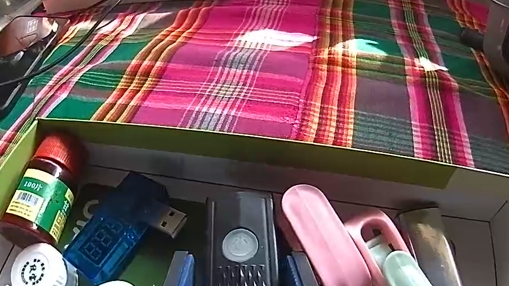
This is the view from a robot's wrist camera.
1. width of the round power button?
The width of the round power button is 13 mm.
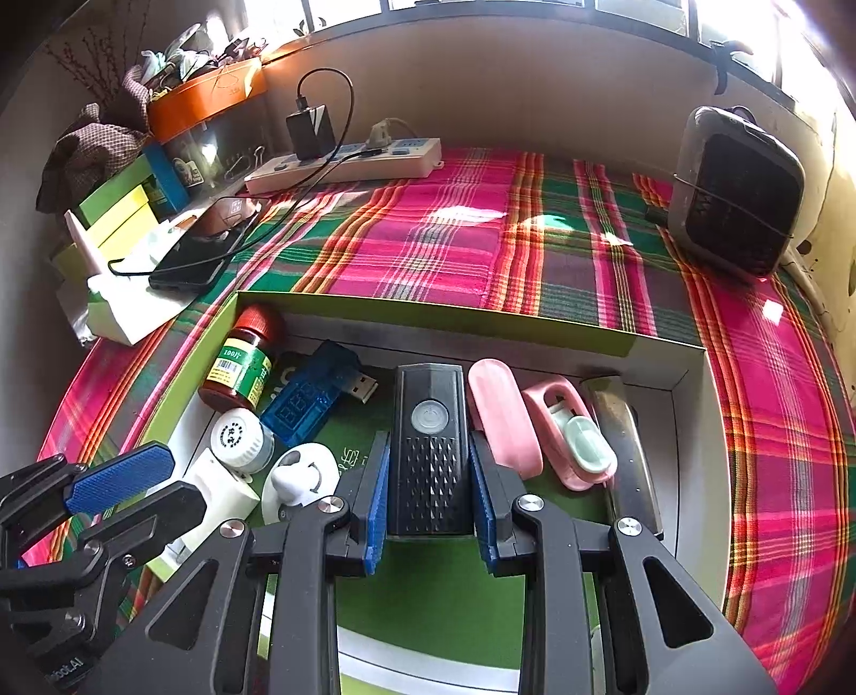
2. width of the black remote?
The width of the black remote is 25 mm.
